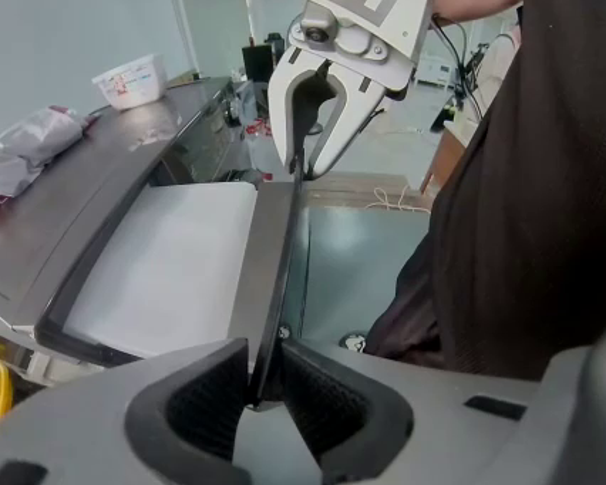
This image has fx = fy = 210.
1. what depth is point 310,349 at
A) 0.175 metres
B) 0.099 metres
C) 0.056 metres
B)
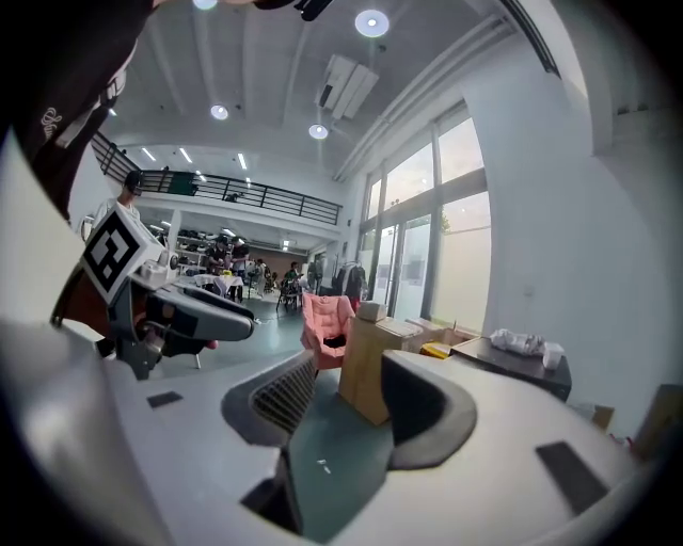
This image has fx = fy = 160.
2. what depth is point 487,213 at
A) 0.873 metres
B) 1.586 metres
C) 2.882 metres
B)
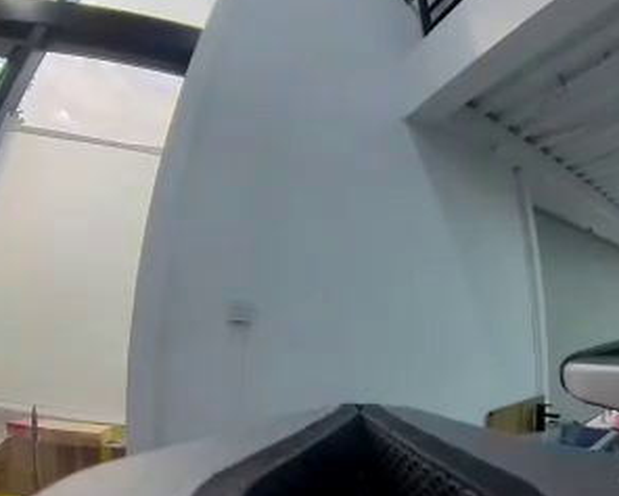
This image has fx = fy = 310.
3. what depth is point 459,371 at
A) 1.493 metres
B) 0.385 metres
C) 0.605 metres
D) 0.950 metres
A)
